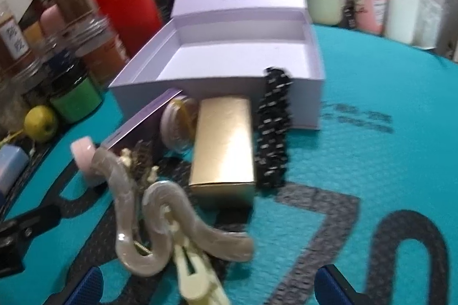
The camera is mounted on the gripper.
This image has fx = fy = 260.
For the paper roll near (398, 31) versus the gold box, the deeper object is the paper roll.
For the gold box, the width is 5 centimeters.
